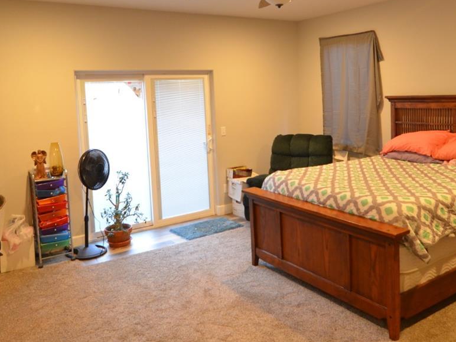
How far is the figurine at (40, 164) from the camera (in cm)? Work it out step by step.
Opposite edges: (38, 149), (41, 178)
Actual size ≈ 30.3 cm
Size in the image = sqrt((41 - 38)^2 + (178 - 149)^2) = 29 px
Focal length ≈ 390 px
Distance from the camera = focal length * actual size / size in the image = 390 * 30.3 / 29 = 407.5 cm
